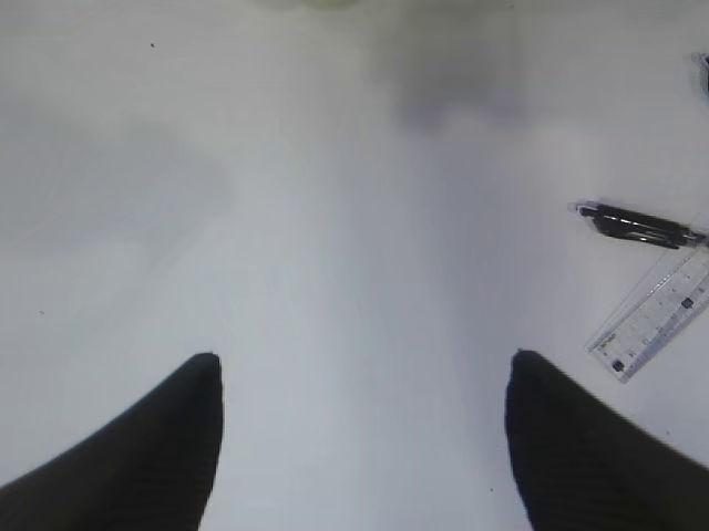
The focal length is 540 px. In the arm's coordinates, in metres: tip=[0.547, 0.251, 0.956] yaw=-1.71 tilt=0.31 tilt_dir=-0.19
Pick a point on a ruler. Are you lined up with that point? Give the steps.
Ruler: at (656, 315)
Going straight down, the gripper lands at: (354, 285)
Gap right in the picture ≈ 0.168 m
Gap up in the picture ≈ -0.015 m
Picture right, in the arm's axes = (cos(yaw), sin(yaw)) = (cos(-1.71), sin(-1.71)) = (-0.139, -0.990)
Picture up, in the arm's axes = (-sin(yaw), cos(yaw)) = (0.990, -0.139)
Move = gap right × picture right + gap up × picture up = 0.168 × (-0.139, -0.990) + (-0.015) × (0.990, -0.139) = (-0.038, -0.164) m
New position = tip + move = (0.547, 0.251) + (-0.038, -0.164) = (0.509, 0.087) m
Distance to move = √((-0.038)² + (-0.164)²) = 0.168 m
Lined up (within 0.02 m)? 0.168 ≥ 0.02, so no
